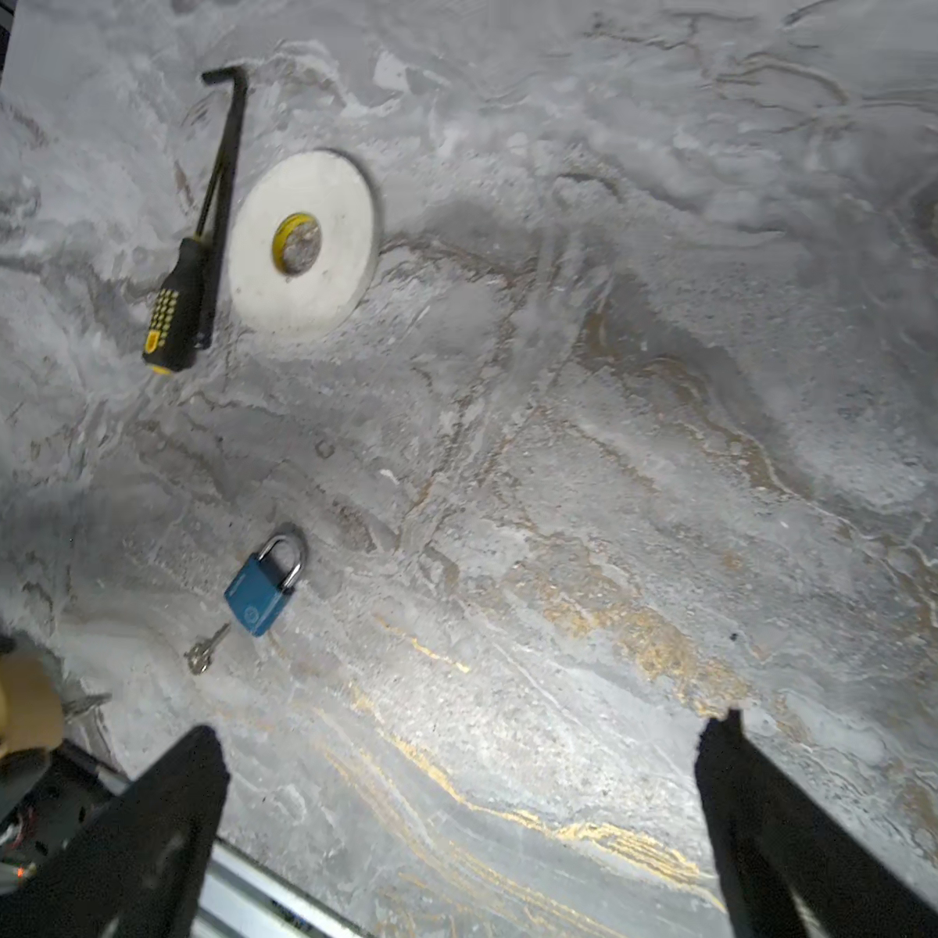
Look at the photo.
After the wrist spins the camera 360 degrees about its viewing axis, where does the small silver key located at <198, 656> appear, left or right?
left
In a left-right mirrored copy of this photo, which side shows the white tape roll, right or left?
right
In a coordinate system for this image where y increases upward, would the small silver key located at <198, 656> get a higher y value than the white tape roll?
no
Which side of centre would the white tape roll appear on in a copy of this photo wrongly mirrored left-to-right once, left or right?
right
